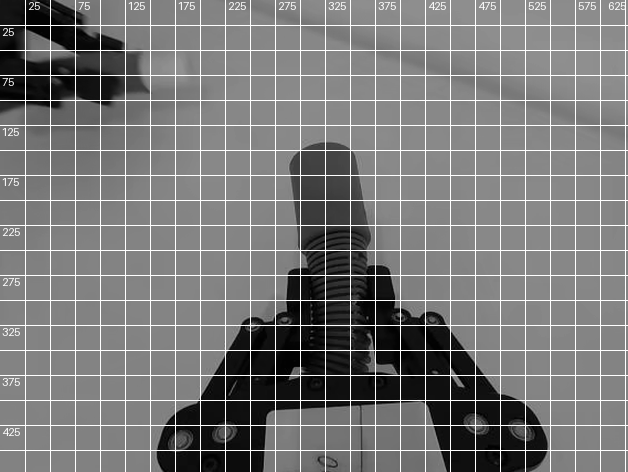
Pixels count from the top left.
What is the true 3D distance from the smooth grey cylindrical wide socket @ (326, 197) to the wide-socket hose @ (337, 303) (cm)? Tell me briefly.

About 4.4 centimeters.

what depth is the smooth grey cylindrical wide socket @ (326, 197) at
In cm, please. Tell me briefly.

Estimated at 17.9 centimeters.

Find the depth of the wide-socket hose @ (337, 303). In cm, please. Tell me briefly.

16.5 centimeters, roughly.

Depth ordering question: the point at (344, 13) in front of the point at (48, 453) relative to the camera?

no

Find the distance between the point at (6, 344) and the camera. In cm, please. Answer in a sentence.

The camera is 25.2 centimeters from the point at (6, 344).

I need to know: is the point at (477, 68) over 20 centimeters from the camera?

yes

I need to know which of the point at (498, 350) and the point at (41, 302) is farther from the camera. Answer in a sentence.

The point at (41, 302) sits farther back.

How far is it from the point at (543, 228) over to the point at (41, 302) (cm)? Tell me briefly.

approx 29.9 centimeters

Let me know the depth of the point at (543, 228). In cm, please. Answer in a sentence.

Its depth is about 24.6 centimeters.

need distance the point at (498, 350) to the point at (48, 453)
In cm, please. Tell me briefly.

Just about 23.3 centimeters.

